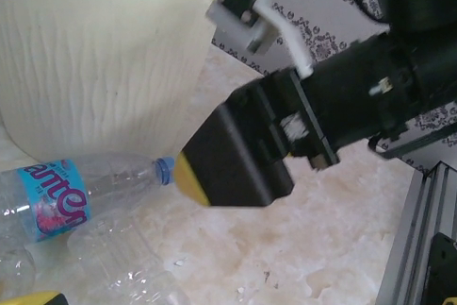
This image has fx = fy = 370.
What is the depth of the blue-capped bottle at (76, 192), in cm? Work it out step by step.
Physical size ≈ 6.1 cm
Endpoints: (68, 159), (83, 222)
Size in pixels = √((83 - 68)² + (222 - 159)²) = 65 px
Distance = focal length · physical size / size in pixels = 370 · 6.1 / 65 = 34.7 cm
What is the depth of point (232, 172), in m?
0.198
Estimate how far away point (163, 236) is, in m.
0.415
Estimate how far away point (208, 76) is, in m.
0.665
